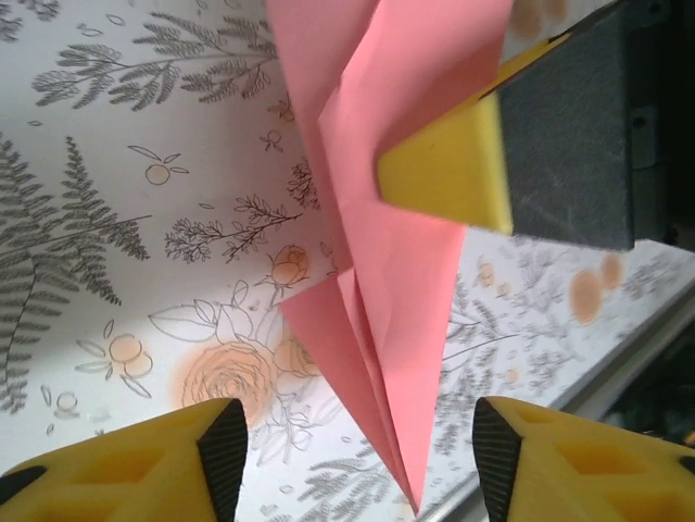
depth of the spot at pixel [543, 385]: 11.1 in.
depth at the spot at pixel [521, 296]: 10.7 in.
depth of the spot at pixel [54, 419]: 5.7 in.
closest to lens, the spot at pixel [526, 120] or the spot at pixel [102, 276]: The spot at pixel [526, 120].
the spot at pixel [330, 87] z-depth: 4.8 in.
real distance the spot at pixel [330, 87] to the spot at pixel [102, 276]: 4.2 in.
